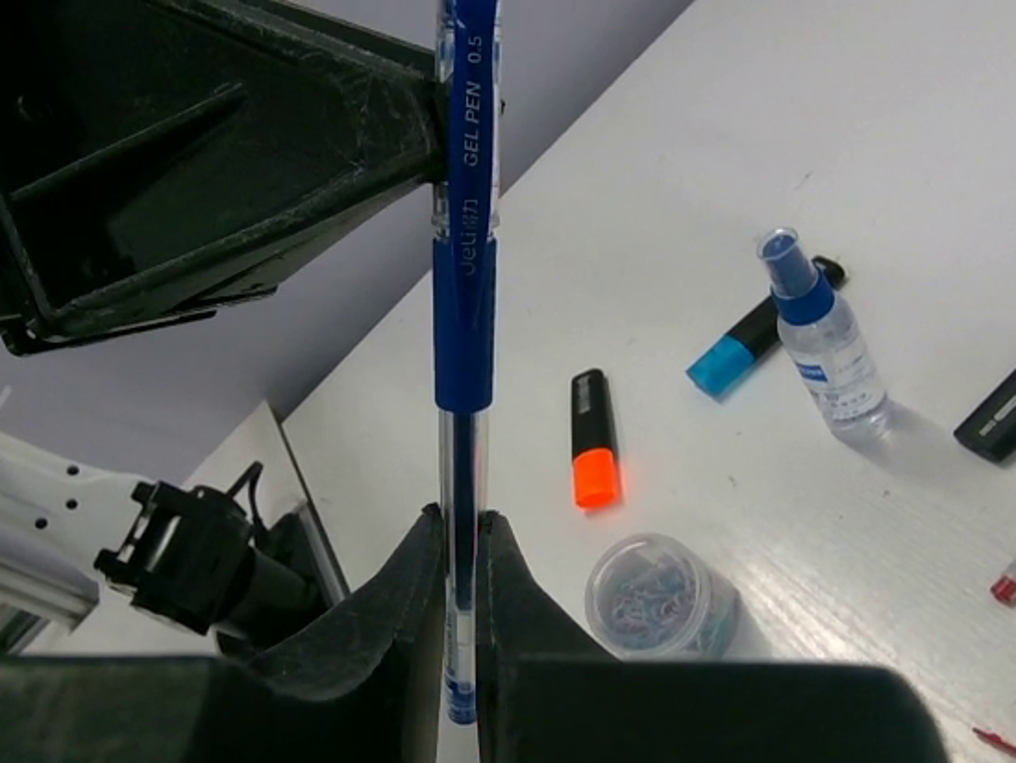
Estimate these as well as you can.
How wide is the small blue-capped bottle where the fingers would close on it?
Around 30 mm, I'd say.
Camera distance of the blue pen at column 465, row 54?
Estimated at 97 mm.
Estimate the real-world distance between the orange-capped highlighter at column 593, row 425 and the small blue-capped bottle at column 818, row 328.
I'd say 173 mm.
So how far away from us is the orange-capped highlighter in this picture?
That's 460 mm.
